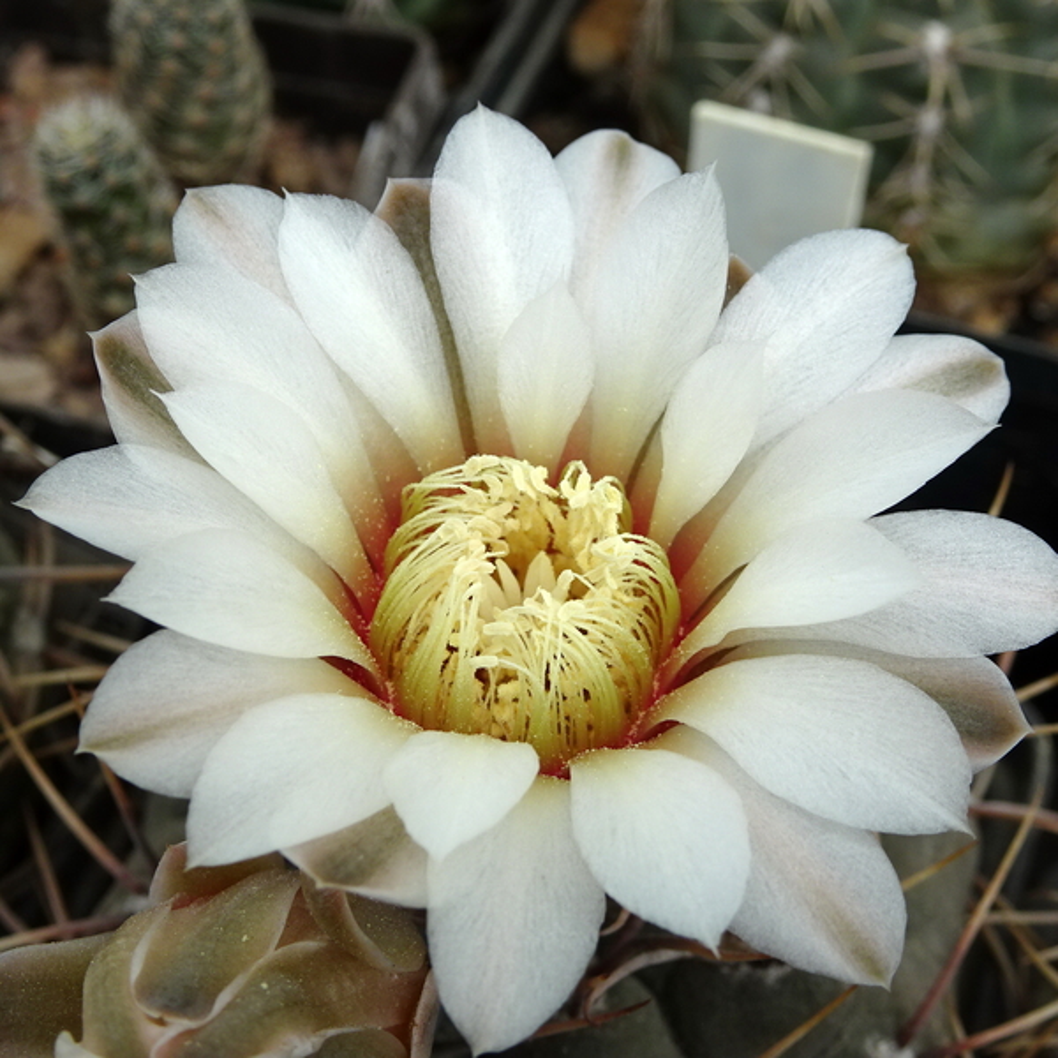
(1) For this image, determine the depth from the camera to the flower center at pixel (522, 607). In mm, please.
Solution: 125
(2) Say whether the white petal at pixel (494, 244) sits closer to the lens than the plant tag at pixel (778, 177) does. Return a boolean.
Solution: true
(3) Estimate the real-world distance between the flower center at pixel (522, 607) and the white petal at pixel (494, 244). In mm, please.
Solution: 22
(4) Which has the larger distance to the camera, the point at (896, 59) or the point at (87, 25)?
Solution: point at (87, 25)
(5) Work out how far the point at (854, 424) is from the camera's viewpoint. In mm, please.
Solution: 117
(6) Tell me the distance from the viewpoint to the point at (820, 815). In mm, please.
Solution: 109
